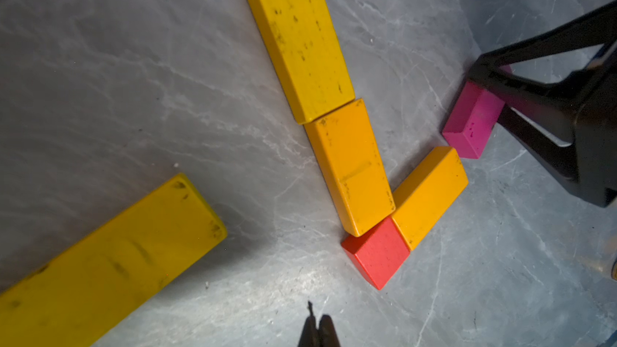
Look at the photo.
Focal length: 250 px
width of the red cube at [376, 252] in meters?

~0.033 m

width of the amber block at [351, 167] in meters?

~0.031 m

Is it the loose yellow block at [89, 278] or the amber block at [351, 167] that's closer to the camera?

the loose yellow block

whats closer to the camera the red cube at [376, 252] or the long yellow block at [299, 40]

the long yellow block

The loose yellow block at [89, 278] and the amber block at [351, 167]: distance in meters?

~0.109 m

